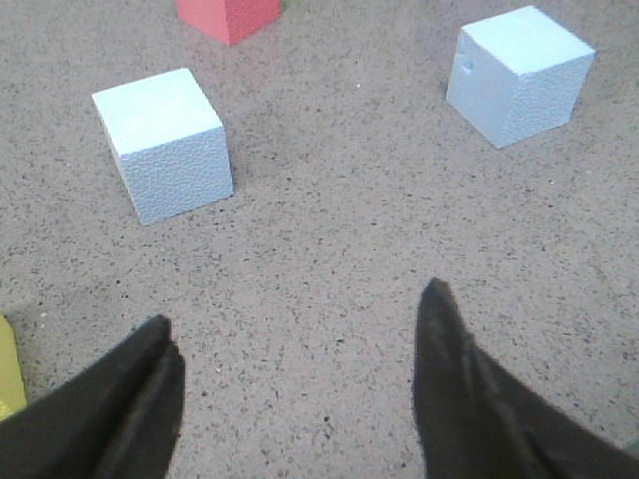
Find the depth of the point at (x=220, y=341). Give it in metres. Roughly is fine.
It's about 0.32 m away.
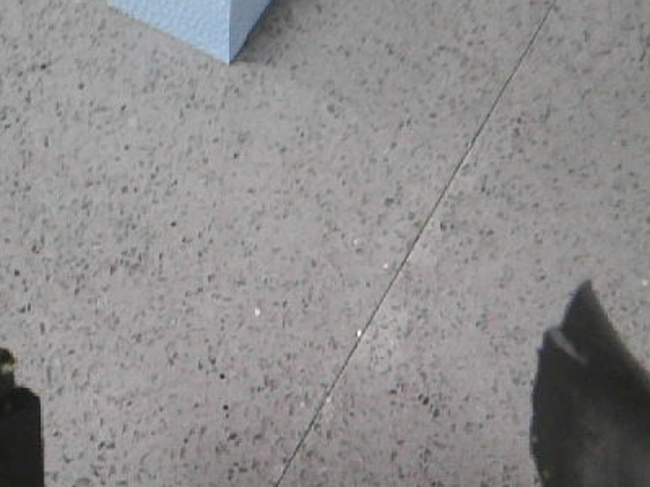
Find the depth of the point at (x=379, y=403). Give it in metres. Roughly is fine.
It's about 0.28 m away.
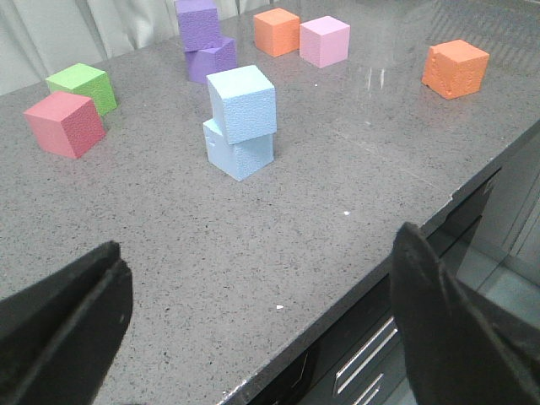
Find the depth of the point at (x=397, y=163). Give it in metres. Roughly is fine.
It's about 0.52 m away.
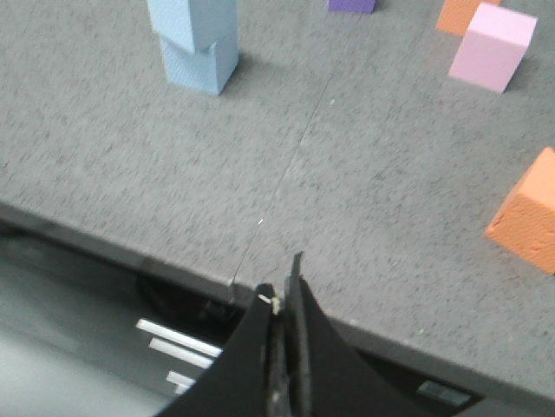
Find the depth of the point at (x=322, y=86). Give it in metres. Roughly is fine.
It's about 0.48 m away.
